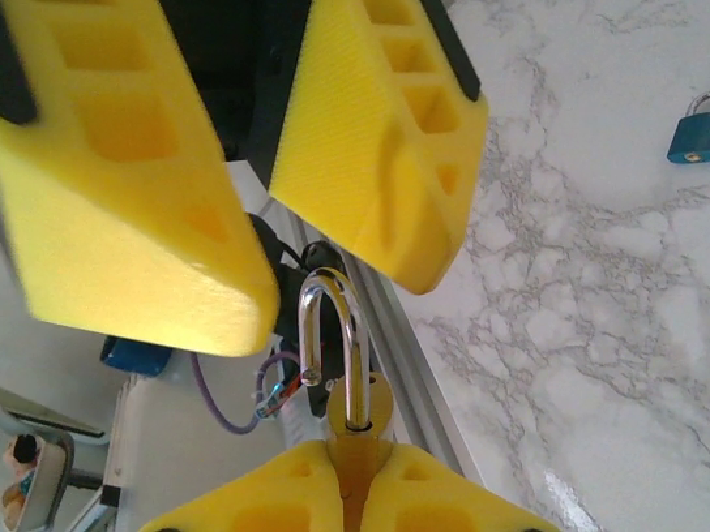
### Say the depth of the brass padlock at x=363, y=423. Answer in millimetres. Leave out the unit.
79

### In this picture, how far from the camera is the spot at x=204, y=72, in millimetres? Leave out the unit.
124

### For this image, determine the depth of the spot at x=41, y=72. Answer in millimetres. Leave out the unit.
61

